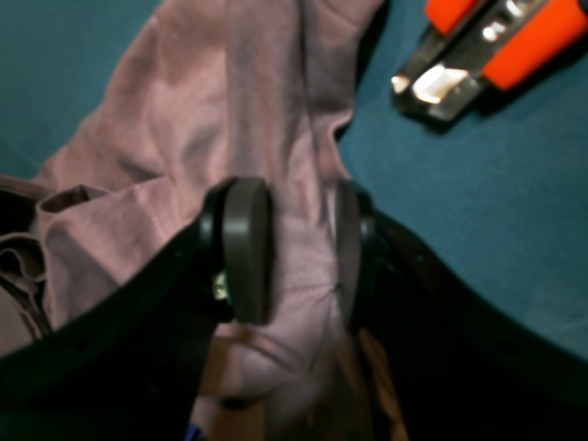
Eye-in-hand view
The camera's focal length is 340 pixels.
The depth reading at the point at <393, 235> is 8.4 cm.
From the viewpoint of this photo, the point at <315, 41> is 9.8 cm away.
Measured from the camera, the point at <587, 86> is 7.8 cm away.
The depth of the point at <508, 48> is 7.8 cm.
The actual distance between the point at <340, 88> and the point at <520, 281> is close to 7.5 cm.
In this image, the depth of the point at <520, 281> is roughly 9.3 cm.
